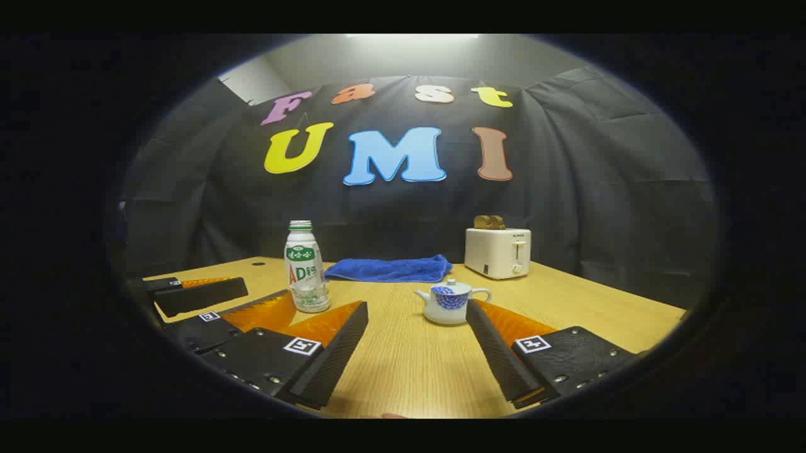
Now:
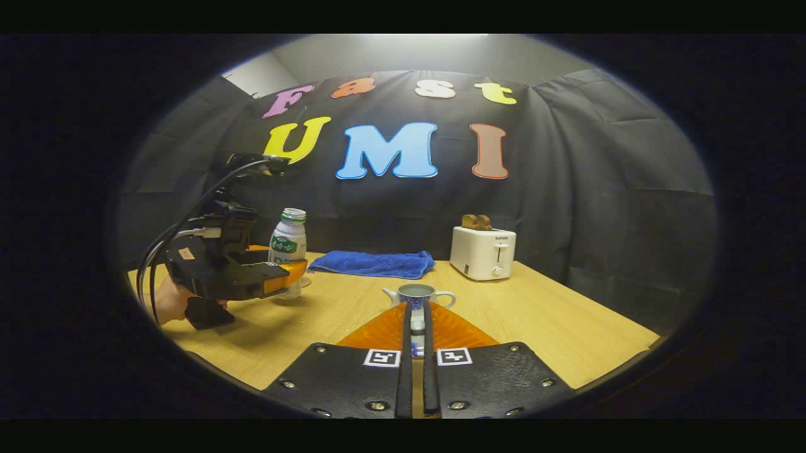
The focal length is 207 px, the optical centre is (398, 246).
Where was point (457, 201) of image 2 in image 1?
[466, 204]
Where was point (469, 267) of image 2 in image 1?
[488, 267]
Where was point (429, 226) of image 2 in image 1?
[440, 229]
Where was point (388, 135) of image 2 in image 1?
[393, 140]
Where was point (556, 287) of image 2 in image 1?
[576, 280]
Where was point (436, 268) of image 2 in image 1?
[452, 271]
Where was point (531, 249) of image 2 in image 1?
[542, 247]
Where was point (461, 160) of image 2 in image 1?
[467, 162]
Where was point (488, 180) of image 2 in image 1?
[494, 182]
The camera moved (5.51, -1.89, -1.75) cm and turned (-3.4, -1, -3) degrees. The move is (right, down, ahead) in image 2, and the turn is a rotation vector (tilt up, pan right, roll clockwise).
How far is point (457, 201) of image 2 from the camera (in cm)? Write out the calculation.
In image 1: (466, 204)
Lens distortion: too large to triangulate
Estimated depth ≈ 68.4 cm
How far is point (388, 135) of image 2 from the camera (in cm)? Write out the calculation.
In image 1: (393, 140)
Lens distortion: too large to triangulate
Estimated depth ≈ 65.8 cm
